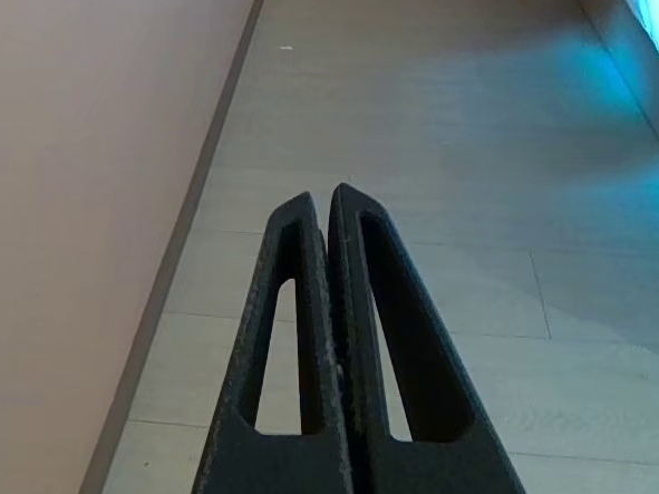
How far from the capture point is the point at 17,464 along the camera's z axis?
0.609 metres

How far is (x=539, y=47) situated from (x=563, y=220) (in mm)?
701

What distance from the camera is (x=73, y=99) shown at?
694 millimetres

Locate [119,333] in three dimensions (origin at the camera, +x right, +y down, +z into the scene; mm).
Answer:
(-262, 108, 886)

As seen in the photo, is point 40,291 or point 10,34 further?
point 40,291

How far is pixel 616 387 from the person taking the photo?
0.982 m

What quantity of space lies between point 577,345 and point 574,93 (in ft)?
2.511

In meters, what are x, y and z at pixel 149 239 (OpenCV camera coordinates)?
(-0.251, -0.011, 0.997)

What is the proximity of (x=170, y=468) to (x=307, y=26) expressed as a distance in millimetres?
1319

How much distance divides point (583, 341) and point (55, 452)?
71.6 centimetres

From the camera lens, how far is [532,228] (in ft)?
4.074

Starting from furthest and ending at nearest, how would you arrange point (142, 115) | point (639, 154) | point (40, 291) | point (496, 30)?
point (496, 30)
point (639, 154)
point (142, 115)
point (40, 291)

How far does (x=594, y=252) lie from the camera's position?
1.194 meters

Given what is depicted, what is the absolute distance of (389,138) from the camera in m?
1.449

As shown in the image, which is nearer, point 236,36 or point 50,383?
point 50,383

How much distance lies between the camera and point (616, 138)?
147.6 cm

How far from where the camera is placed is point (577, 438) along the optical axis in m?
0.915

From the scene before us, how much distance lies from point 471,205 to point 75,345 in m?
0.770

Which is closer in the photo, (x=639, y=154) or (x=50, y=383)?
(x=50, y=383)

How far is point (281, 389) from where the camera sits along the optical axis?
3.107ft

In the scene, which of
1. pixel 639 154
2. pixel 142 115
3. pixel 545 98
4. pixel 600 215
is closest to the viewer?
pixel 142 115

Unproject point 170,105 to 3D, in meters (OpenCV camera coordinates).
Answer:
(-0.240, -0.213, 1.074)

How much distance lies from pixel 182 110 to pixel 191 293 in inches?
11.73
